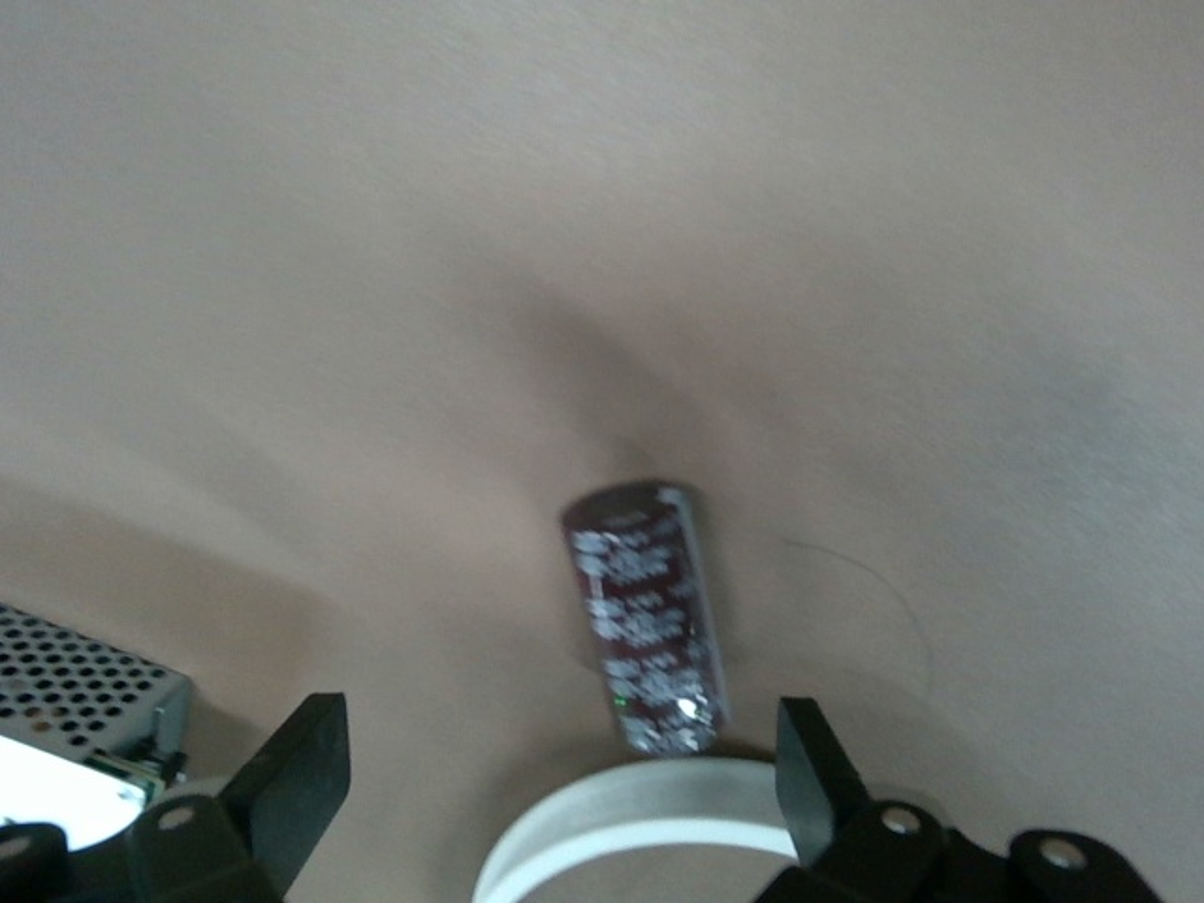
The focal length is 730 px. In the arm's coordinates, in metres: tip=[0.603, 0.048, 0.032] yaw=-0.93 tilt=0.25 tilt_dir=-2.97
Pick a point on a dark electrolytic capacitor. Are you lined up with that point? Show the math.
Dark electrolytic capacitor: at (646, 617)
Where the gripper would land: (586, 640)
Offset right in the picture: about 0.017 m
Offset up in the picture: about 0.023 m
Picture right, in the arm's axes = (cos(yaw), sin(yaw)) = (cos(-0.93), sin(-0.93)) = (0.598, -0.802)
Picture up, in the arm's axes = (-sin(yaw), cos(yaw)) = (0.802, 0.598)
Move = offset right * picture right + offset up * picture up = 0.017 * (0.598, -0.802) + 0.023 * (0.802, 0.598) = (0.029, 0.000) m
New position = tip + move = (0.603, 0.048) + (0.029, 0.000) = (0.632, 0.048) m
Distance to move = sqrt(0.029^2 + 0.000^2) = 0.029 m
Lined up (within 0.02 m)? 0.029 >= 0.02, so no
